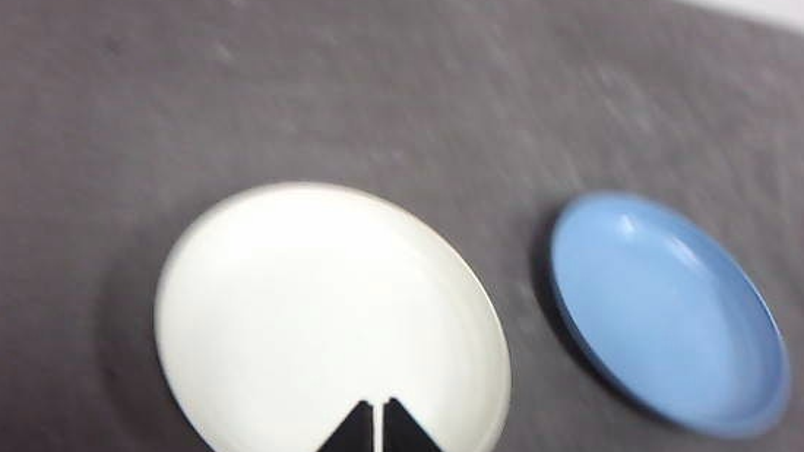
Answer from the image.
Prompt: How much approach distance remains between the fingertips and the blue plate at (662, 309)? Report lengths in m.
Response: 0.359 metres ahead.

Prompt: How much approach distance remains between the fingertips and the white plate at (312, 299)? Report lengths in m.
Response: 0.260 metres ahead.

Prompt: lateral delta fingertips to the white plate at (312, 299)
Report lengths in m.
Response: About 0.042 metres to the left, I think.

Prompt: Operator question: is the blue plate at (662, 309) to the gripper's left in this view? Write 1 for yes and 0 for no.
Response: 0

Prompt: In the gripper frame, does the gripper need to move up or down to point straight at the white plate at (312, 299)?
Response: It's down.

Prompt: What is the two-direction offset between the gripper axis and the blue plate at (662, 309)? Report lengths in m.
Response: Move the gripper 0.215 metres to the right and 0.143 metres down.

